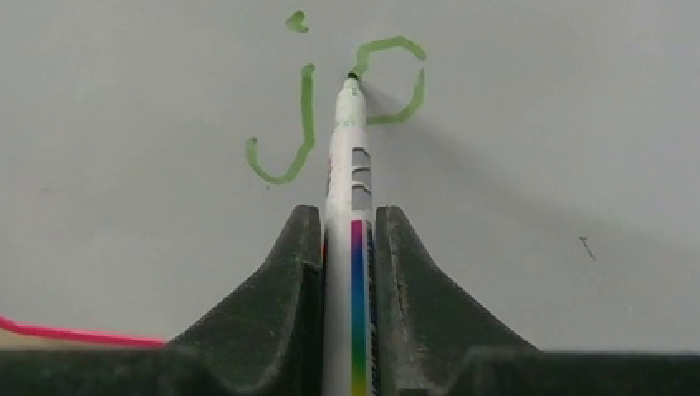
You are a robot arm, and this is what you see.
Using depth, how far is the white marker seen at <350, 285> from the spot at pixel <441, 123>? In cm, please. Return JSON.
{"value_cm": 11.3}
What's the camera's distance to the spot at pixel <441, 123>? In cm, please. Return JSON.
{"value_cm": 20.8}
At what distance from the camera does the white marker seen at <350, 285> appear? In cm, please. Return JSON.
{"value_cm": 10.4}
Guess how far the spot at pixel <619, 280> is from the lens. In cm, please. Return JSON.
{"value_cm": 23.4}
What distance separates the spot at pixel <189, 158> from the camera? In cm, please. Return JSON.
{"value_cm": 22.8}
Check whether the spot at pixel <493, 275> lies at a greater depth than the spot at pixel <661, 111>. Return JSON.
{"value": true}
